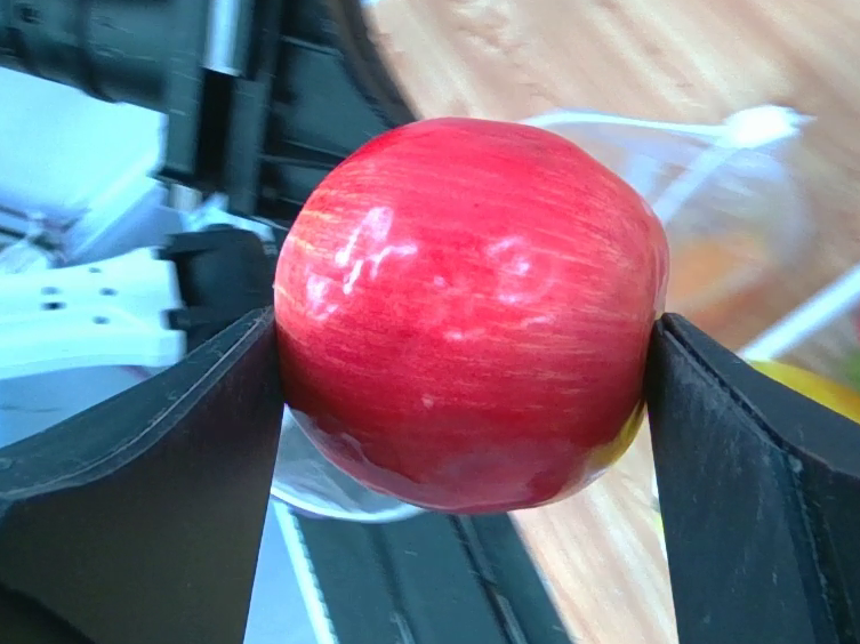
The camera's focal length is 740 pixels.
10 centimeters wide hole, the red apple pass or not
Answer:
Yes
